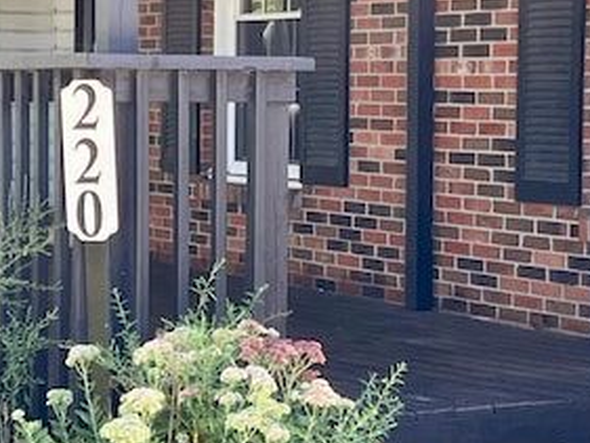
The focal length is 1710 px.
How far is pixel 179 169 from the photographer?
5.16 meters

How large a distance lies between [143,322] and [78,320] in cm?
19

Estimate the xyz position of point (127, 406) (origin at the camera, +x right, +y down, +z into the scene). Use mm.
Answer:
(-437, 480, 4430)

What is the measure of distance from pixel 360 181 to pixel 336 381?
2.45 meters

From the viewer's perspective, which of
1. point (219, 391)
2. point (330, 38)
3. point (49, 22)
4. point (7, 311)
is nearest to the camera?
point (219, 391)

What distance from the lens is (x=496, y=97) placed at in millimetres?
7753

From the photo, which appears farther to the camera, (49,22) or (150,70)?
(49,22)

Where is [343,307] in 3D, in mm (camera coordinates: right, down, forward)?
(228, 408, 8120)

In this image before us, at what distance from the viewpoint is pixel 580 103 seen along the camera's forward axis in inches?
288

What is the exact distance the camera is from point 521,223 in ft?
25.2

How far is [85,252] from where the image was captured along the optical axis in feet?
16.5

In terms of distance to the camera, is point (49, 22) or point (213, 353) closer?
point (213, 353)

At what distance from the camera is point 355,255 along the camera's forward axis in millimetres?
8527

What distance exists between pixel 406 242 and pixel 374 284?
369 millimetres

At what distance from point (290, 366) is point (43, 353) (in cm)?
96

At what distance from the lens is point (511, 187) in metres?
7.72

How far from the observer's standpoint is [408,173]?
8109 mm

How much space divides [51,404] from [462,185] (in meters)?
3.60

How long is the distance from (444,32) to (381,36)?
1.33 feet

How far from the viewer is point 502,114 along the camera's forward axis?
25.4ft

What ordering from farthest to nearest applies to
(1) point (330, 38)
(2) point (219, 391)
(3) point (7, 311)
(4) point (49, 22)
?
(4) point (49, 22) > (1) point (330, 38) > (3) point (7, 311) > (2) point (219, 391)

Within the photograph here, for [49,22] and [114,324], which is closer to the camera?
[114,324]

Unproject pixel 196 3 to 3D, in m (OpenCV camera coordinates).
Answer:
(-0.55, -1.21, 9.41)
